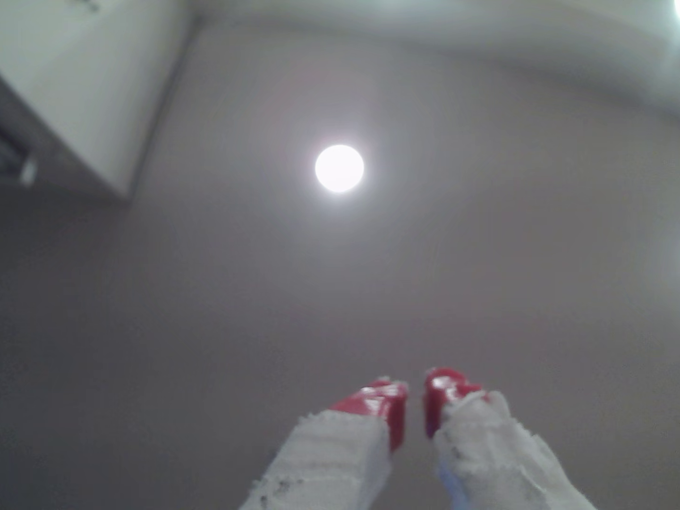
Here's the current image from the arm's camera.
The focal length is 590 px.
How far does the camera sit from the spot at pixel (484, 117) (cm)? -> The depth is 93.7 cm.
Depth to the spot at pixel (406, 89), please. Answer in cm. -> It's roughly 95.1 cm from the lens.
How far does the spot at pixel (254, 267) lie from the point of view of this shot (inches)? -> 35.0 in from the camera.
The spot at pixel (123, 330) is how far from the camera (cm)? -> Roughly 87.4 cm.
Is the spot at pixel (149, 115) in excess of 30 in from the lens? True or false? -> true
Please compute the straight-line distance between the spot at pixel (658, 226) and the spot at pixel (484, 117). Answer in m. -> About 0.366 m apart.
